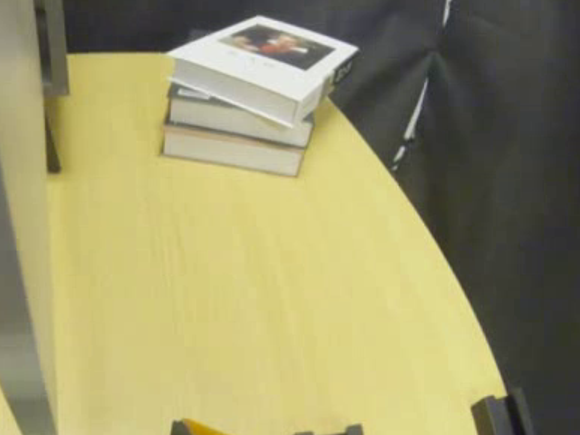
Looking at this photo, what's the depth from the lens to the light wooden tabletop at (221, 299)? 41.0 cm.
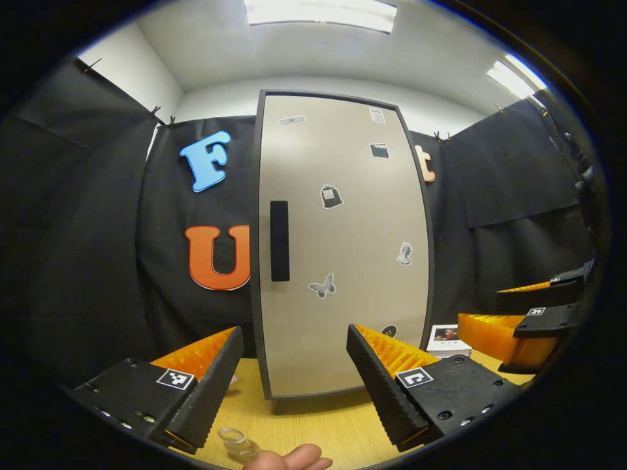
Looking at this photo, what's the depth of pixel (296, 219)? 37.0 cm.
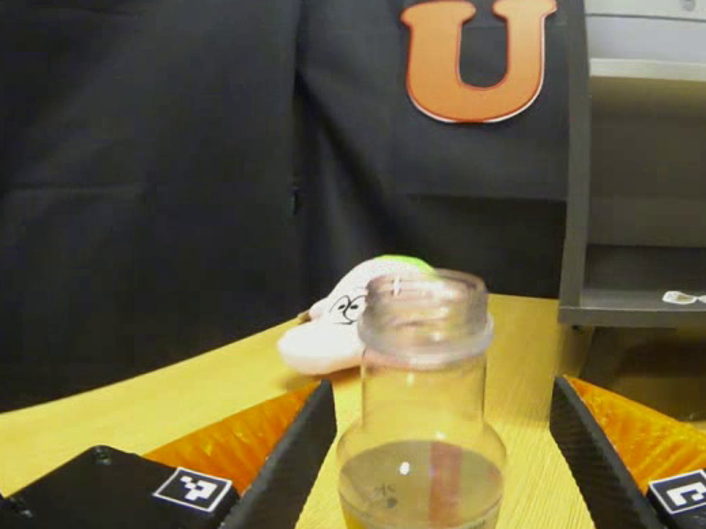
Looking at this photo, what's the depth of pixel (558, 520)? 22.5 cm.
